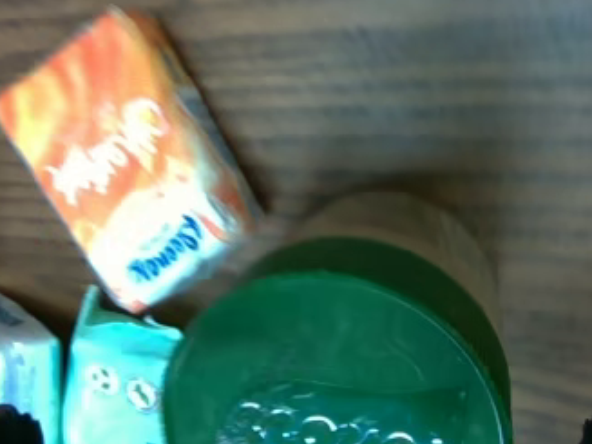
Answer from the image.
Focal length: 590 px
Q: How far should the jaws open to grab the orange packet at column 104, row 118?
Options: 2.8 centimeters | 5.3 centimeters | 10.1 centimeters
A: 5.3 centimeters
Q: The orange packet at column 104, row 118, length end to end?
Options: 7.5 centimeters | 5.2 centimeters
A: 7.5 centimeters
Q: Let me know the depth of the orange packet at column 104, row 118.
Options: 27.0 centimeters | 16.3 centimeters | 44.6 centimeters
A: 16.3 centimeters
